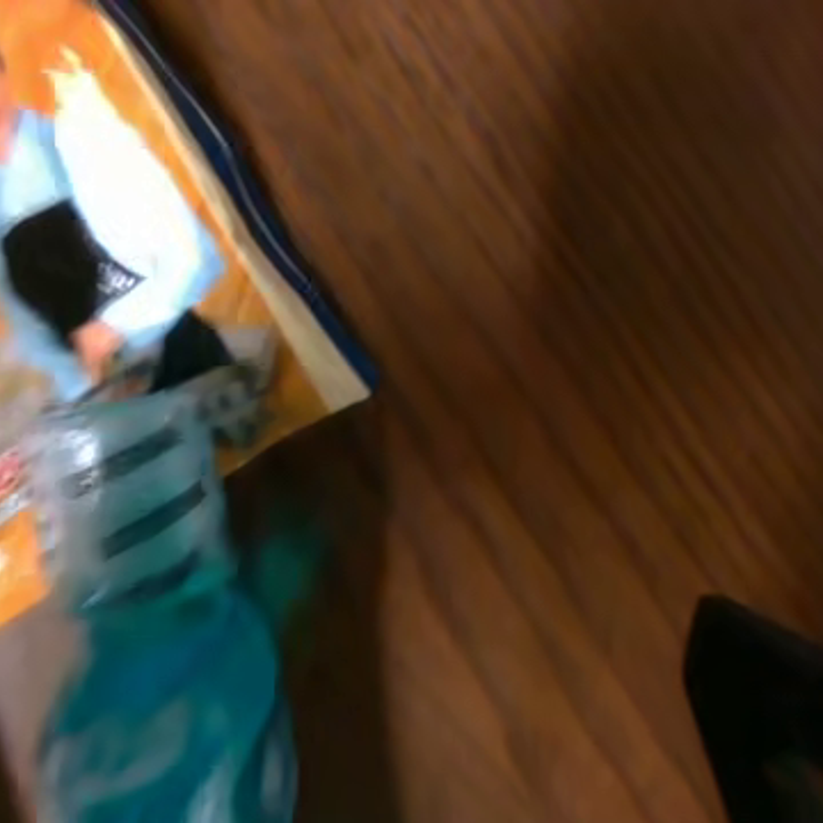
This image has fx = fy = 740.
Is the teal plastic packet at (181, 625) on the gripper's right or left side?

The answer is left.

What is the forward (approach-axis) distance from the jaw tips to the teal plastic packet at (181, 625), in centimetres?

Approximately 3.4 centimetres.

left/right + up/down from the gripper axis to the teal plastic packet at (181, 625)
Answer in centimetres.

You'd move 2.2 centimetres to the left and 2.0 centimetres down.

